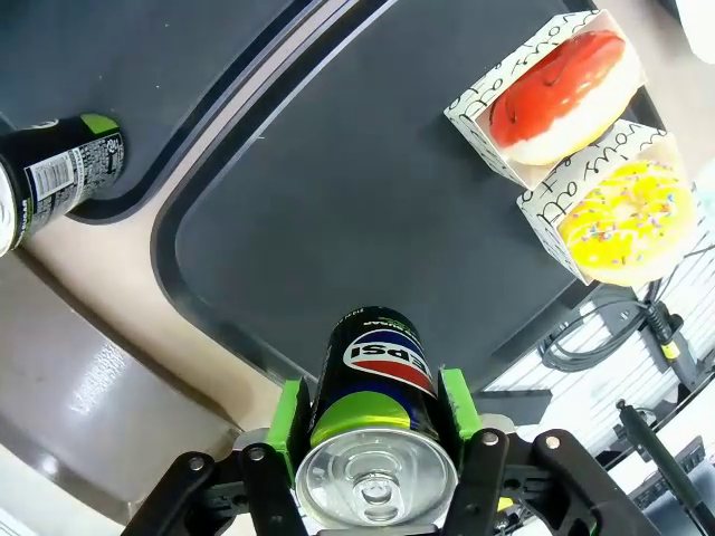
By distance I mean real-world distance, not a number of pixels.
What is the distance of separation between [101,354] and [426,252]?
0.875ft

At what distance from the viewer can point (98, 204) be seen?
0.750ft

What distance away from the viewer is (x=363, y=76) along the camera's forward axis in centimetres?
21.5

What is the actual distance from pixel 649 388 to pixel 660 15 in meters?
0.637

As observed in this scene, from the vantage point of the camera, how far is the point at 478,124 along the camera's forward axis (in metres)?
0.181

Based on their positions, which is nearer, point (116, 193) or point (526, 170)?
point (526, 170)

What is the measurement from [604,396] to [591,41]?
2.019ft

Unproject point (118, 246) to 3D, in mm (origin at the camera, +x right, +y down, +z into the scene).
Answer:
(-165, -19, 247)

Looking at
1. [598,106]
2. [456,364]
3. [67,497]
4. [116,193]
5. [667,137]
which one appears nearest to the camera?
[598,106]

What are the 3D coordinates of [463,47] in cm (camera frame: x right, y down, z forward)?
(6.3, -13.4, 21.0)

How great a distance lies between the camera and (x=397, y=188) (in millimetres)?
246

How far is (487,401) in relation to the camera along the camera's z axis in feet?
1.728

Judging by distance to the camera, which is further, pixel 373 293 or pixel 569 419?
pixel 569 419

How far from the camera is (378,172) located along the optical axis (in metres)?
0.241

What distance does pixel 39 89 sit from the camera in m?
0.191

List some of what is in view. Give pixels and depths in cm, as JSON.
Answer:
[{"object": "Pepsi can", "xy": [374, 419], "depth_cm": 10.4}]

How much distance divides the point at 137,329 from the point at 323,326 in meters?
0.143

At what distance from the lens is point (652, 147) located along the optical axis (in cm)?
19.4
